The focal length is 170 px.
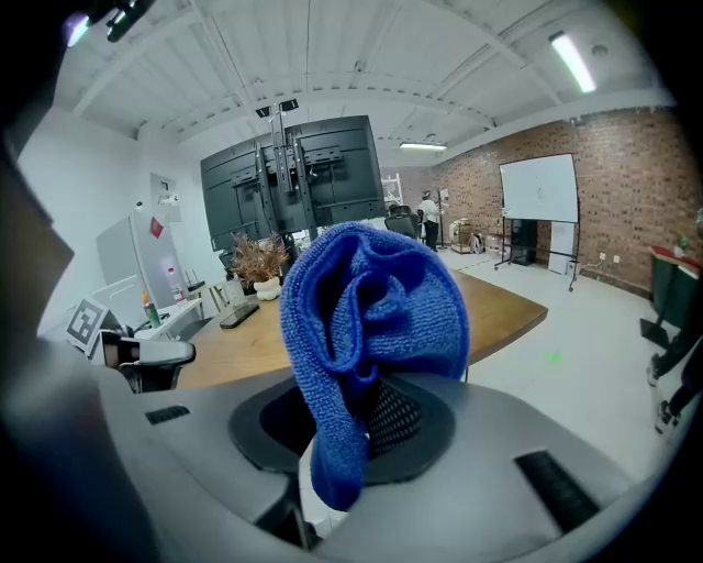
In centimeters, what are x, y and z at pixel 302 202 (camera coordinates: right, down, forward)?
(-24.6, -40.3, 81.5)

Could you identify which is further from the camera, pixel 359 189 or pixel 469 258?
pixel 469 258

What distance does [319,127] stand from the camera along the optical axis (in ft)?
2.63

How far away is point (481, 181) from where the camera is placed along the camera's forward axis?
2.78 metres

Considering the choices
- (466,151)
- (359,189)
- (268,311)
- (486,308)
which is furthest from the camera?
(466,151)

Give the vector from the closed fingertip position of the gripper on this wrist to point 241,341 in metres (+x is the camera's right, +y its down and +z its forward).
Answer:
(-0.285, 0.115, 0.280)

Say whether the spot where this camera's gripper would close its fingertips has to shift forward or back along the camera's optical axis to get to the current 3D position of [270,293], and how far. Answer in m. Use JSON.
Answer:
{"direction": "forward", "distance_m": 0.539}

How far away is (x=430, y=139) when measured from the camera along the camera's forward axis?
9.325ft

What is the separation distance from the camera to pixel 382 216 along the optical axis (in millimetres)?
964

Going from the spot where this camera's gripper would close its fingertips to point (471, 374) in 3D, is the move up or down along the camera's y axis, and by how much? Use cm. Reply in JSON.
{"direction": "down", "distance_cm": 10.9}

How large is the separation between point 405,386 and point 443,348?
0.03 m

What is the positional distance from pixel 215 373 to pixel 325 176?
40.48 inches

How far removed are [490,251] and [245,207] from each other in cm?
408.4

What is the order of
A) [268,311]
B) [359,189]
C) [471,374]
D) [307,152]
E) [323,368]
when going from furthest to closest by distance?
1. [359,189]
2. [307,152]
3. [268,311]
4. [471,374]
5. [323,368]

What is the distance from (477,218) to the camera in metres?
3.14

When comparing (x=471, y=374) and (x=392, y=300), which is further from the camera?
(x=471, y=374)

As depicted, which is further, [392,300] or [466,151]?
[466,151]

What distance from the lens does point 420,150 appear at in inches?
137.18

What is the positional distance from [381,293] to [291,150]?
41.26 inches

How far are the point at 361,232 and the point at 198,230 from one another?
9.429 ft

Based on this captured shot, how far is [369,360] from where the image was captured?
0.08 m

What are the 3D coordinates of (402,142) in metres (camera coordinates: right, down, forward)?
(1.207, -3.087, 3.027)

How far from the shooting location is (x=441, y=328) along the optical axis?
0.233 ft

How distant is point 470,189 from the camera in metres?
3.11

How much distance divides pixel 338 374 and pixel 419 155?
5152mm

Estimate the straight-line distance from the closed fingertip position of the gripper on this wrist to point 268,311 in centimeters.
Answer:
52.5

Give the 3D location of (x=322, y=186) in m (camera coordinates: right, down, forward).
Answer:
(-0.158, -0.548, 0.900)
